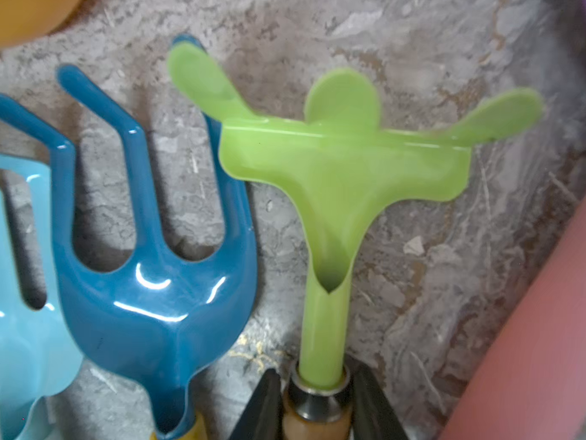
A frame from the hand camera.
The estimated distance from the purple rake at 554,336 to the dark blue rake at 157,287 is 11.8 centimetres.
The depth gap between the purple rake at 554,336 and the farther dark blue rake at 157,287 is 4.0 centimetres.
The straight-line distance between point 418,38 and the lime rake at 338,168 is 4.2 centimetres.
Measured in 3D, the distance from point 210,422 to point 539,123 is 14.9 centimetres.
From the lens, the lime rake at 338,168 is about 8.4 centimetres away.
Point 539,123 has a depth from the camera of 7.5 centimetres.
